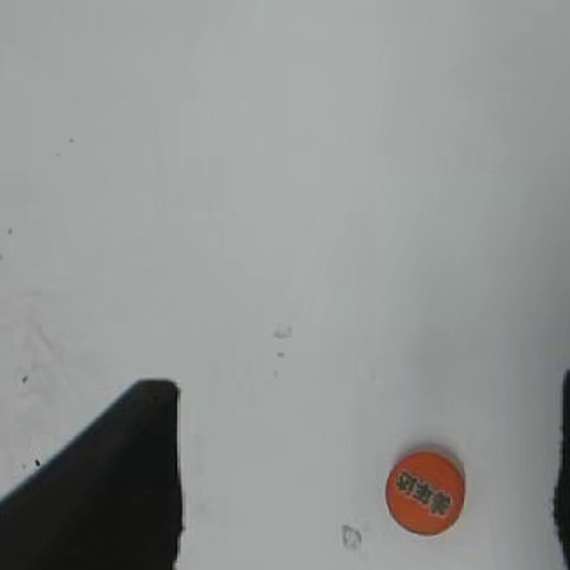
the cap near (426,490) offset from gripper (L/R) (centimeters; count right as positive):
2.2
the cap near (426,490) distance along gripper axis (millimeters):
143
